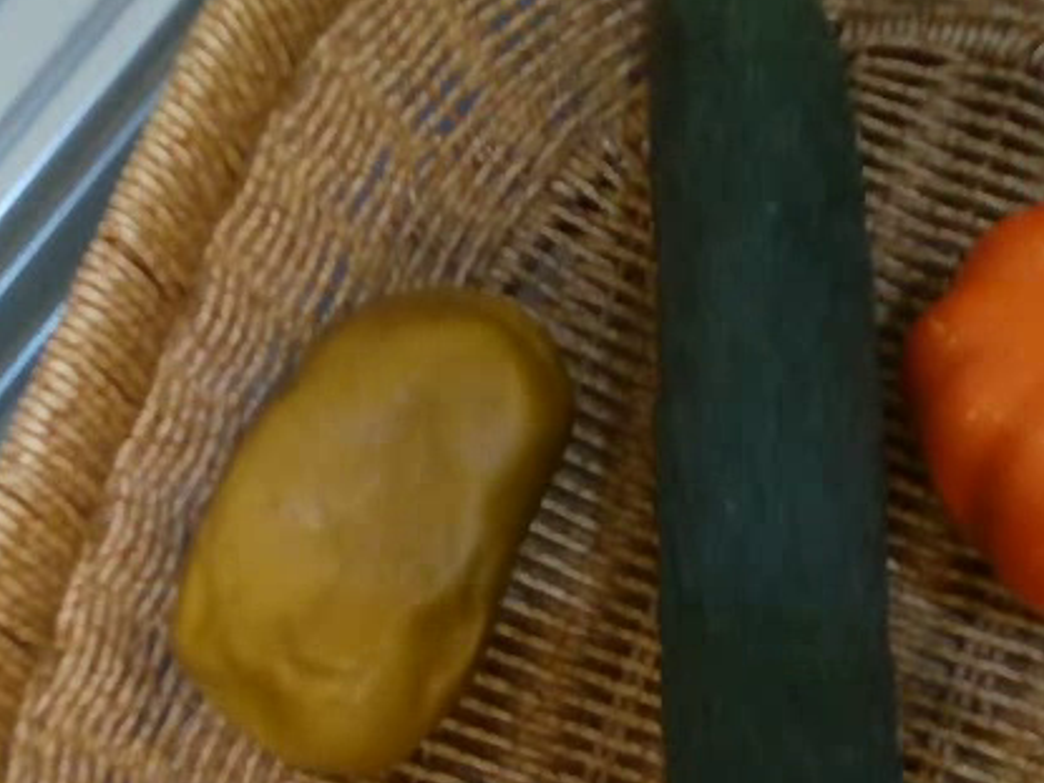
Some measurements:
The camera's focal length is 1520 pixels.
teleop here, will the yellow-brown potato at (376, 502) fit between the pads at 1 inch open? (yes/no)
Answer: No.
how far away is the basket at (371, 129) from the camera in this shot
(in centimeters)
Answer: 30.1 centimeters.
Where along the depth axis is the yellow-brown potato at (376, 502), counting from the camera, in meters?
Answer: 0.262 meters.
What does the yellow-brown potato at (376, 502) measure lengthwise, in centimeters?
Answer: 8.8 centimeters.
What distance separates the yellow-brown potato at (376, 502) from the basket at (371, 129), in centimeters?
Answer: 8.5 centimeters.
